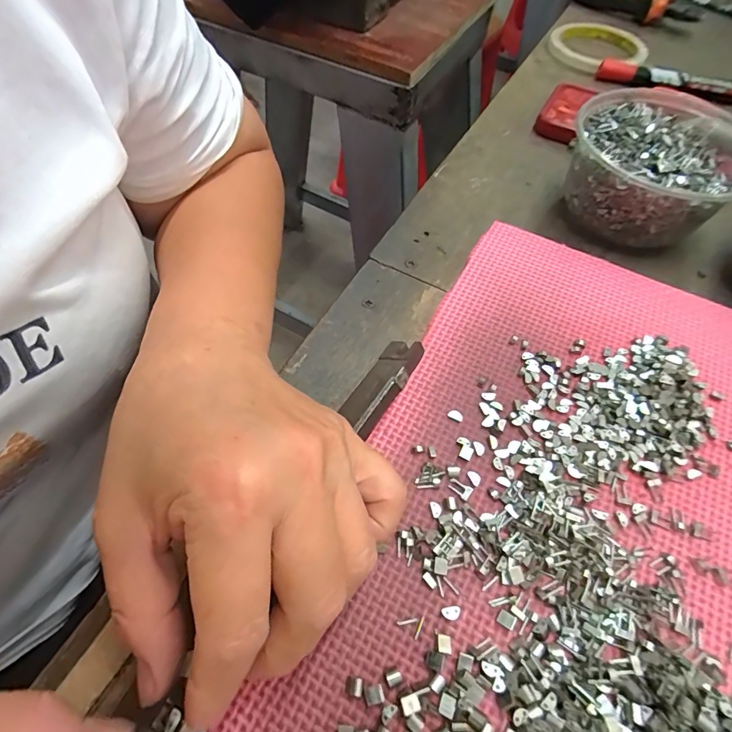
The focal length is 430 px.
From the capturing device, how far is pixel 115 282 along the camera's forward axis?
199 millimetres

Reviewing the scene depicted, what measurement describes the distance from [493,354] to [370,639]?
0.150m

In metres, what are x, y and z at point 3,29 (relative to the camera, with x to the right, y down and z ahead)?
(-0.120, -0.111, 0.140)

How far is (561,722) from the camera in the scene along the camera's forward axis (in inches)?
6.01

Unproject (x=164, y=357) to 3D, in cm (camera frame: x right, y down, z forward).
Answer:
(-7.4, -0.3, 15.6)

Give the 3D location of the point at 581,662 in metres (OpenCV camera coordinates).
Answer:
(0.079, 0.110, 0.162)

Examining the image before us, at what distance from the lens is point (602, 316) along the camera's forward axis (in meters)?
0.255

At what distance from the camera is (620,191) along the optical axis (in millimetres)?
271

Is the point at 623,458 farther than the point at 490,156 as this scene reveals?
No

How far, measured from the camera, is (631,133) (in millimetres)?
283

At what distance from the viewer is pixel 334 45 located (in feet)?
1.757

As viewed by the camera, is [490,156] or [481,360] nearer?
[481,360]

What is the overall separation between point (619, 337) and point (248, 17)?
0.616 meters

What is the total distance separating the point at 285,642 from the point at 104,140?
0.650 ft

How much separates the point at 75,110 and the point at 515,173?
303 millimetres

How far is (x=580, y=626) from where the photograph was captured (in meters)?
0.169

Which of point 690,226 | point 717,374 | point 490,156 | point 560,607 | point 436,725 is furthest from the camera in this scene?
point 490,156

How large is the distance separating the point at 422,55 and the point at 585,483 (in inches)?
21.45

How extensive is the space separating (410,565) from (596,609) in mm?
74

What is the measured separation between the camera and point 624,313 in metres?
0.256

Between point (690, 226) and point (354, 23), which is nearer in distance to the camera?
point (690, 226)

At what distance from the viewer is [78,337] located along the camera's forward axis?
0.596 feet

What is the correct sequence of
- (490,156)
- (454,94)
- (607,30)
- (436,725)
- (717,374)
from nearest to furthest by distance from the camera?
(436,725) → (717,374) → (490,156) → (607,30) → (454,94)
